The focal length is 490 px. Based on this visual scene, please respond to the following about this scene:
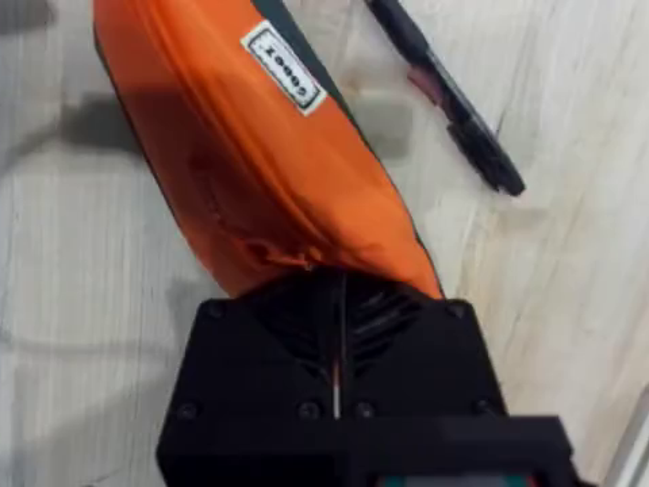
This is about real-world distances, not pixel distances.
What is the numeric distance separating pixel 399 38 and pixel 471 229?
11.1 centimetres

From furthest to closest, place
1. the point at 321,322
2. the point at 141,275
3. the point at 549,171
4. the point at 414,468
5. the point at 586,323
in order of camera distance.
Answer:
the point at 586,323
the point at 549,171
the point at 141,275
the point at 321,322
the point at 414,468

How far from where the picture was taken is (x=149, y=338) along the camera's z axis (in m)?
0.262

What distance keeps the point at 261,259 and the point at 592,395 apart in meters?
0.273

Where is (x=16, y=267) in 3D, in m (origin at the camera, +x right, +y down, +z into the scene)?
(-0.146, 0.011, 0.237)

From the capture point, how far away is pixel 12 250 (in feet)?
0.771

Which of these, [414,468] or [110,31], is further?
[110,31]

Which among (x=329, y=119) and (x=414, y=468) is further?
(x=329, y=119)

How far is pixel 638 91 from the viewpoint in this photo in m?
0.273

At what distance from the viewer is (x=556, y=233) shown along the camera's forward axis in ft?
0.953

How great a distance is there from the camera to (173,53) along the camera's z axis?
170 millimetres

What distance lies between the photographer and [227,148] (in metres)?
0.185

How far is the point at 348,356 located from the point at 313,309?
0.082ft

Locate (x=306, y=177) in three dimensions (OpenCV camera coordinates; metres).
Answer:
(-0.007, -0.024, 0.178)

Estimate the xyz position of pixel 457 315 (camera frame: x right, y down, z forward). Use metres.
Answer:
(0.043, 0.024, 0.161)

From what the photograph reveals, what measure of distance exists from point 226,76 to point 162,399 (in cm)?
18.7

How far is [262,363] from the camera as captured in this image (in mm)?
145

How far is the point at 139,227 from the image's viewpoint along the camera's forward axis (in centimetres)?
24.3

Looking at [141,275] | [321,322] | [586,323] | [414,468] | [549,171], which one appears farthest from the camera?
[586,323]

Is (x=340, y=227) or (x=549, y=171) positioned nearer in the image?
(x=340, y=227)

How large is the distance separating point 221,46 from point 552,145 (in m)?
0.195

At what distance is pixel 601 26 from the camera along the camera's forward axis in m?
0.256

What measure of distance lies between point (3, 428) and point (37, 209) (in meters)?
0.121
